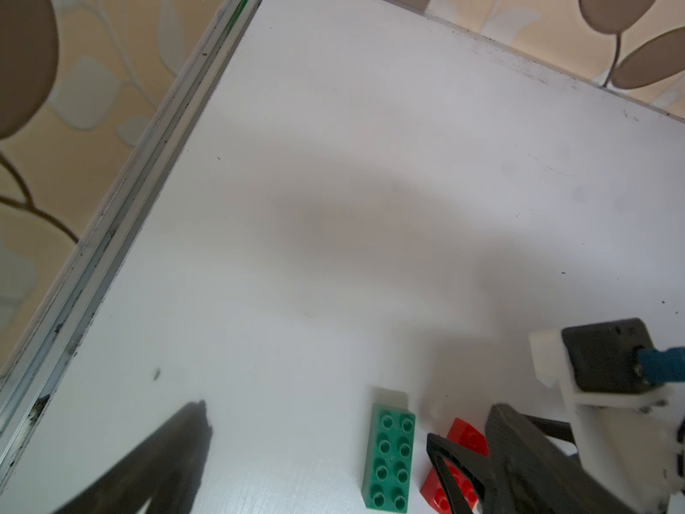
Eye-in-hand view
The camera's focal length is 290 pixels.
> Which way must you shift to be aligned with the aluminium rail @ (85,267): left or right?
I'd say left.
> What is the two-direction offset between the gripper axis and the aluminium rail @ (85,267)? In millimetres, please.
The gripper should go 243 mm left and 41 mm down.
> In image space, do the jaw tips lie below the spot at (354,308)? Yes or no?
Yes.
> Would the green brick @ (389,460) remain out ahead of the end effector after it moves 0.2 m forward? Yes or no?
No
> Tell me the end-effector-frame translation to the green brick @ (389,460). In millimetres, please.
The TCP reaches the green brick @ (389,460) after a tool-frame translation of 32 mm right, 143 mm down and 68 mm forward.
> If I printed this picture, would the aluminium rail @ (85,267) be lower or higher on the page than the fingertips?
The aluminium rail @ (85,267) is higher in the picture.
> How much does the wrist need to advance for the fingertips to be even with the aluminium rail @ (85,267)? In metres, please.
About 0.170 m along the axis.
